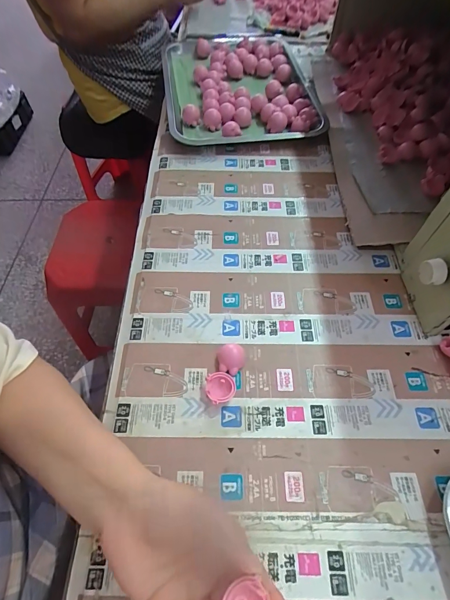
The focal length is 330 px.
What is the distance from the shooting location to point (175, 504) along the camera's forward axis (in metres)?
0.226

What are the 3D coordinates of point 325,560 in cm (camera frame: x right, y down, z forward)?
(8.1, 21.0, 26.4)

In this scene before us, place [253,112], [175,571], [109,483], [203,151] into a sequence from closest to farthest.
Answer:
[175,571] < [109,483] < [203,151] < [253,112]

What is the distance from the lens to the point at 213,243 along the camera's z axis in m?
0.429

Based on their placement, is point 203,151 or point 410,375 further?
point 203,151

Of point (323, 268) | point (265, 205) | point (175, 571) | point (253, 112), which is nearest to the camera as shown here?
point (175, 571)

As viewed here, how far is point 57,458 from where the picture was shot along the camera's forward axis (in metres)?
0.260

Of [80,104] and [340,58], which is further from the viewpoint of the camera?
[80,104]

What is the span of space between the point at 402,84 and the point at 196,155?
0.345 metres

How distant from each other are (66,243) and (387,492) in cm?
79.2

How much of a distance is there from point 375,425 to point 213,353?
0.175m

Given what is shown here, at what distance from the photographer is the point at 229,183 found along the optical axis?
0.482m

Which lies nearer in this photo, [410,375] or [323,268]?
[410,375]

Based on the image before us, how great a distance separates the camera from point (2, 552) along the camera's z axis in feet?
0.771

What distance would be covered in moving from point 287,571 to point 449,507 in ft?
0.468

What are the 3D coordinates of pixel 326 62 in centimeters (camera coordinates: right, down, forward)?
(19.9, -46.6, 64.3)

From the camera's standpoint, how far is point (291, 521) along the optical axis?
27.7 cm

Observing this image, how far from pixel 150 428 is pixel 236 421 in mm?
83

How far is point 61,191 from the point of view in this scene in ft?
5.292

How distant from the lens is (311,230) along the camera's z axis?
44.0 centimetres

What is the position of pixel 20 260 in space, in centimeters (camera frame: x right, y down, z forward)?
(-84.6, -16.2, 135.5)

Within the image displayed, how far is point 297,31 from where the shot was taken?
701 millimetres

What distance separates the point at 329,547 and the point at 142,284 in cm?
31.9
